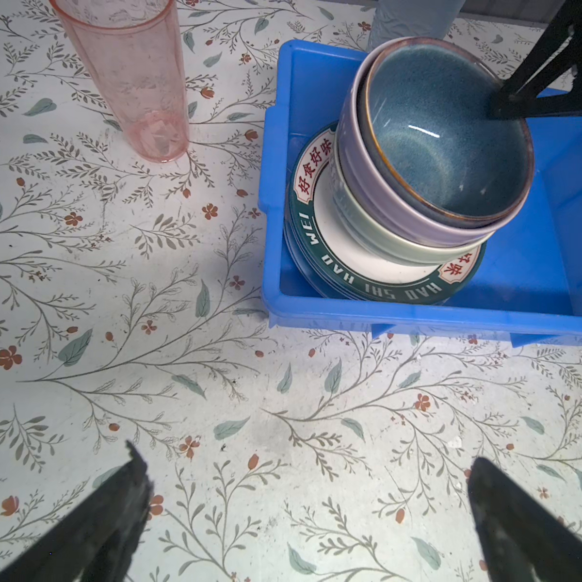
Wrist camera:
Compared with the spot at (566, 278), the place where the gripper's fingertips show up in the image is lower.
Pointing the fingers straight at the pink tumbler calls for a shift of 119mm to the left and 132mm up.
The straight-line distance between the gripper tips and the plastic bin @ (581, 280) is 412mm.
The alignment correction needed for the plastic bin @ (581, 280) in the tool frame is 310mm to the right and 64mm down.
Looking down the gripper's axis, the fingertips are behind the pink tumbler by 211mm.
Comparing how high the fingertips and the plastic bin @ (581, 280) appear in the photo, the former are lower.
